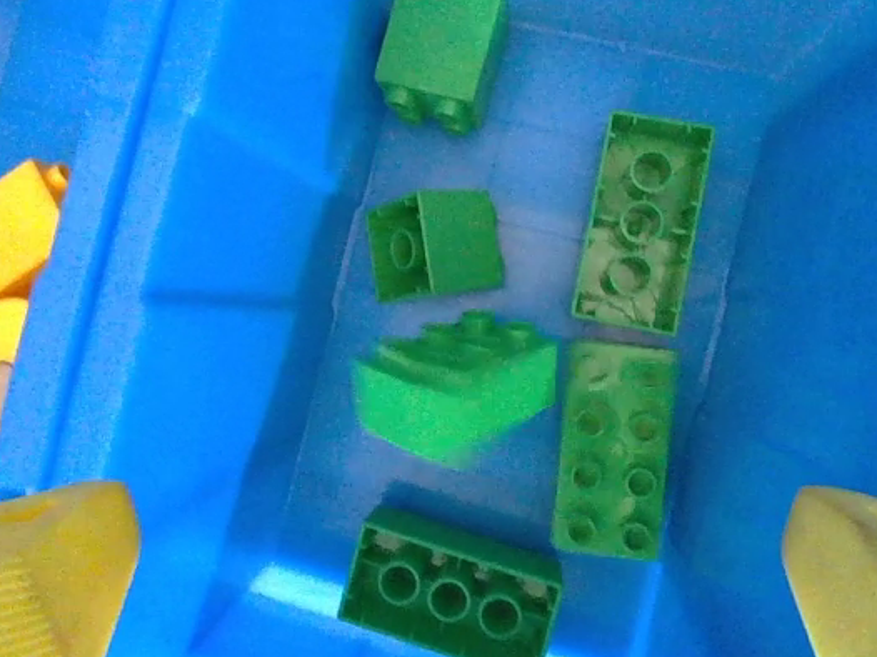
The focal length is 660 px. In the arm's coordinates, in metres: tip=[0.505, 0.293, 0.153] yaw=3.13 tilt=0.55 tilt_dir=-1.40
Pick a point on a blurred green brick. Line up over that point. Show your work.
Blurred green brick: pixel (456, 384)
Going straight down, the gripper lands at: (500, 410)
Gap right in the image ≈ -0.007 m
Gap up in the image ≈ 0.015 m
Image right, in the arm's axes = (cos(yaw), sin(yaw)) = (cos(3.13), sin(3.13)) = (-1.000, 0.012)
Image up, in the arm's axes = (-sin(yaw), cos(yaw)) = (-0.012, -1.000)
Move = gap right × image right + gap up × image up = -0.007 × (-1.000, 0.012) + 0.015 × (-0.012, -1.000) = (0.007, -0.015) m
New position = tip + move = (0.505, 0.293) + (0.007, -0.015) = (0.512, 0.278) m
Distance to move = √(0.007² + (-0.015)²) = 0.017 m
Lined up before moving (within 0.02 m)? 0.017 < 0.02, so yes
